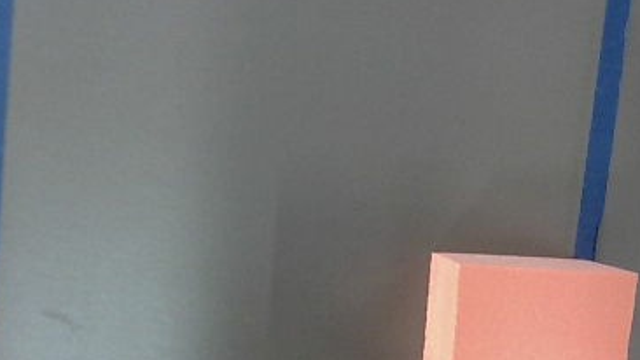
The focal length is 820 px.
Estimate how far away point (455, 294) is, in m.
0.279
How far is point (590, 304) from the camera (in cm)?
27.5
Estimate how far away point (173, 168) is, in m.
0.329
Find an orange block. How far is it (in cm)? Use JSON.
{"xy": [525, 355], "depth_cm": 27.7}
